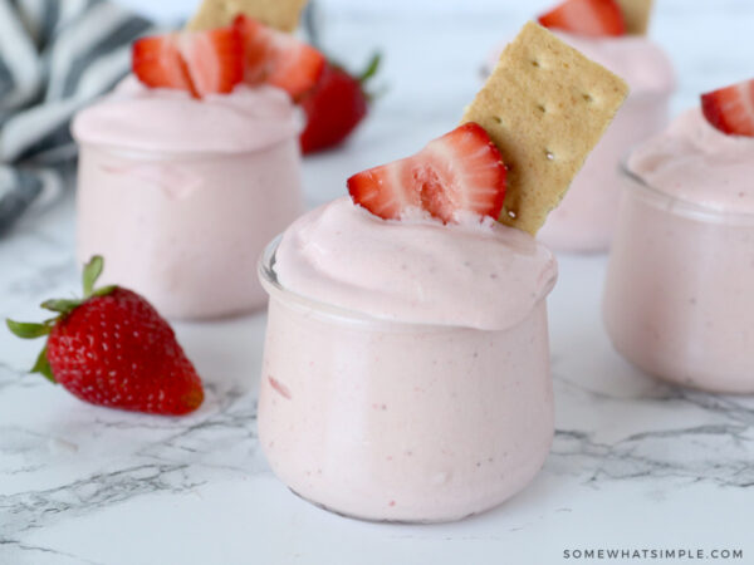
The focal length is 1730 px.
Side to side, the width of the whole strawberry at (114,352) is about 3.1 cm.
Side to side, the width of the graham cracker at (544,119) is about 3.4 cm.
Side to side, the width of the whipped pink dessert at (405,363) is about 7.3 cm.
